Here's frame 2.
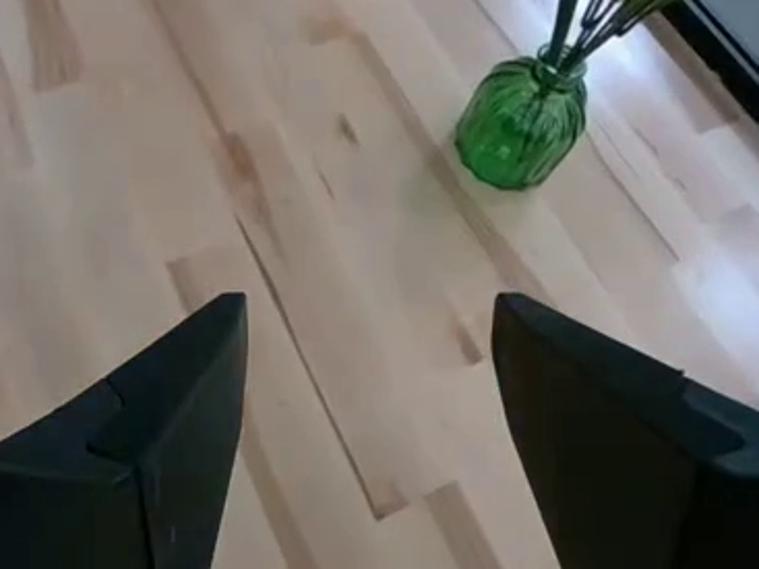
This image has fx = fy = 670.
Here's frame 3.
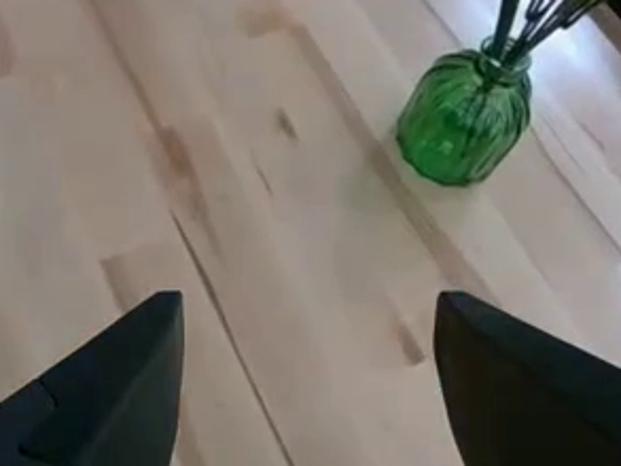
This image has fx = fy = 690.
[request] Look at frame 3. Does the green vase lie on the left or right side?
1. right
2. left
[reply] 1
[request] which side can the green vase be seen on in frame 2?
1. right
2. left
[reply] 1
